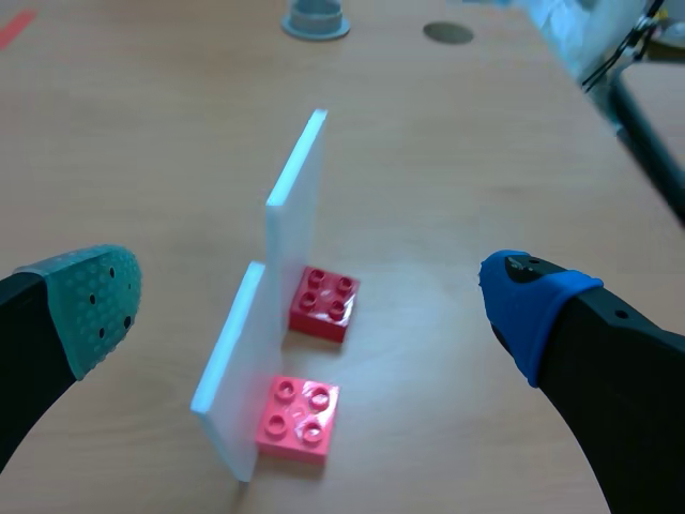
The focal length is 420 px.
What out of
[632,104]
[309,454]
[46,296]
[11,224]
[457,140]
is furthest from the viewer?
[632,104]

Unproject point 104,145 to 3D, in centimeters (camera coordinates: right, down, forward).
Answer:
(-19.5, -8.7, 33.0)

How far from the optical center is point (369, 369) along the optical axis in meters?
0.231

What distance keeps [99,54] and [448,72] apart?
0.359 m

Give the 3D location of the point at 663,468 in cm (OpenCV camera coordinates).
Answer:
(4.8, 3.3, 6.3)

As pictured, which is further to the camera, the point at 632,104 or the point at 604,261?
the point at 632,104

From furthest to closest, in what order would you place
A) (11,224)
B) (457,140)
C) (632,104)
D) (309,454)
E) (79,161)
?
(632,104), (457,140), (79,161), (11,224), (309,454)

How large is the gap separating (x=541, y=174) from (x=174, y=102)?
325mm

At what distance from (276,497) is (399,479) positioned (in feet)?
0.191

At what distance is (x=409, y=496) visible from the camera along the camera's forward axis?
0.194m

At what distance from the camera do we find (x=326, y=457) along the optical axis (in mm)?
201

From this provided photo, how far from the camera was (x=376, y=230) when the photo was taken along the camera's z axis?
0.295 meters

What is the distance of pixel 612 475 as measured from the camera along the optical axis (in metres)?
0.074

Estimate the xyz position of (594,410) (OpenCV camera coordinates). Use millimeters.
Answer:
(46, 29, 78)

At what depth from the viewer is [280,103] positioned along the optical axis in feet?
1.260

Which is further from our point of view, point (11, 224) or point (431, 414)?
point (11, 224)

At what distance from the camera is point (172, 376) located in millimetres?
221

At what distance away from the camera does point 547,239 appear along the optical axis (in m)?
0.303

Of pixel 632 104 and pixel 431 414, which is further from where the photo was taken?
pixel 632 104

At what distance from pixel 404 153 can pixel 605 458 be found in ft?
0.986

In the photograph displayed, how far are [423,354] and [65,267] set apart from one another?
191 mm

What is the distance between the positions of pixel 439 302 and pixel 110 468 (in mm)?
194

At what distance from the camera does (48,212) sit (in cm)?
28.3
